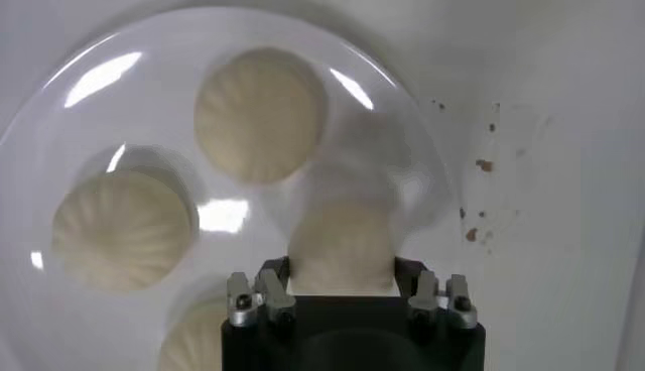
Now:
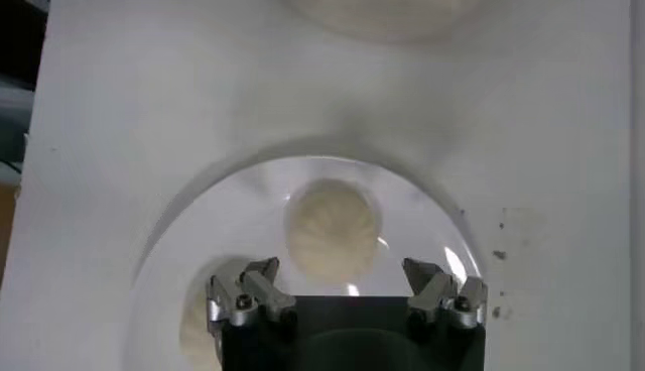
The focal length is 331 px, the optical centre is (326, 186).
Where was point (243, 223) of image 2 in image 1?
[145, 109]
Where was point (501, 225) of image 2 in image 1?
[491, 127]
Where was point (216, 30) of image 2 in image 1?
out of view
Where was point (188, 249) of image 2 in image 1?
[73, 139]
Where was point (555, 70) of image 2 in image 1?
out of view
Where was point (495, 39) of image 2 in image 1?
out of view
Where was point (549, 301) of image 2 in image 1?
[541, 225]
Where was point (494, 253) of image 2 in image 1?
[478, 163]
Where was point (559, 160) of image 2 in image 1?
[583, 42]
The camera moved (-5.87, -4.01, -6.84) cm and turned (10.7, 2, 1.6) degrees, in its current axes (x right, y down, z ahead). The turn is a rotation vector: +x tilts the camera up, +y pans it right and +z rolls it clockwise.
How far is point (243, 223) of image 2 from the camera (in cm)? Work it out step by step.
Same point in image 1: (145, 109)
Lens distortion: small
With the camera's turn undone = (145, 109) rotated by (-10.7, -2, -1.6) degrees = (133, 176)
Disparity in x = 133 - 243 = -110 px
Pixels from centre = 133 - 326 = -193 px
Depth = (focal length * move right - pixels from centre * move ahead) / disparity = (331 * (-5.87) - (-193) * (-6.84)) / (-110) = (-1942.97 - 1320.12) / (-110) = -3263.09 / (-110) = 29.7 cm
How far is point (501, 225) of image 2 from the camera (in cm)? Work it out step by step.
Same point in image 1: (491, 127)
Lens distortion: small
With the camera's turn undone = (491, 127) rotated by (-10.7, -2, -1.6) degrees = (473, 186)
Disparity in y = 186 - 225 = -39 px
Pixels from centre = 186 - 186 = 0 px
Depth = (focal length * move down - pixels from centre * move ahead) / disparity = (331 * (-4.01) - 0 * (-6.84)) / (-39) = (-1327.31 - 0) / (-39) = -1327.31 / (-39) = 34.0 cm
